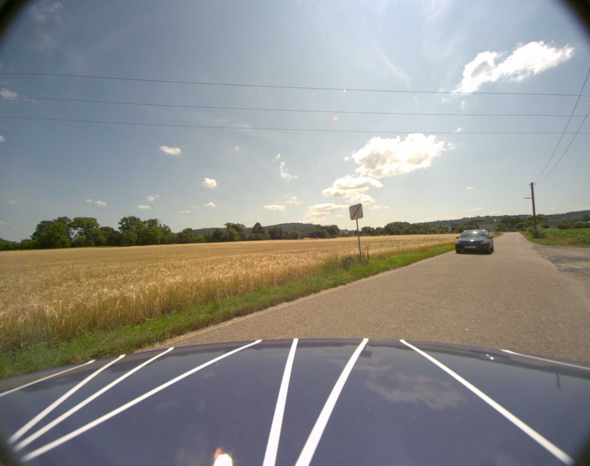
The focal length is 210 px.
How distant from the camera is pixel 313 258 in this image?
38.0ft

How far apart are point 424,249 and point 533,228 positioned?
1101 inches

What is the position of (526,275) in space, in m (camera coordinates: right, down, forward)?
(8.30, 1.44, 7.47)

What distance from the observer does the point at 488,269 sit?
341 inches

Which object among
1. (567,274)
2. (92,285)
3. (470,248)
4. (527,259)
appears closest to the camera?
(92,285)

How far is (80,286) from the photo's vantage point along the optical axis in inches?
222

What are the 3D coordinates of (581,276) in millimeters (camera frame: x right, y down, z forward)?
(9877, 1413, 7160)

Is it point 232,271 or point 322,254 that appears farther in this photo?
point 322,254

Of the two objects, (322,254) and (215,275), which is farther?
(322,254)

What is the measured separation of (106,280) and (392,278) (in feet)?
30.5

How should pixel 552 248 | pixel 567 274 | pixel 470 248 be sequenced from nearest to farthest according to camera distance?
pixel 567 274, pixel 470 248, pixel 552 248

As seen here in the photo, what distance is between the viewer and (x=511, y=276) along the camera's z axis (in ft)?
23.8

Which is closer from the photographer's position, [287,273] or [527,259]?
[287,273]

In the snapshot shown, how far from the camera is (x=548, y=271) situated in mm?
8352

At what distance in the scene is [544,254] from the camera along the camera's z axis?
13.4 meters

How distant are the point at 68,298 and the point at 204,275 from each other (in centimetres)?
310

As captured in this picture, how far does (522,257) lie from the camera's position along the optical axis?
1251cm

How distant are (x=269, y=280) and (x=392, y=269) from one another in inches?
209

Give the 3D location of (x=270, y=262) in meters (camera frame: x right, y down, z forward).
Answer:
(-1.24, 1.30, 9.84)

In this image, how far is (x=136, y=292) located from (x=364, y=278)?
21.7 ft

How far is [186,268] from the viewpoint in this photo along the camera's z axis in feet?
26.5

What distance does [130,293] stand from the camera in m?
4.99

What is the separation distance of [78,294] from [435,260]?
14.9 metres
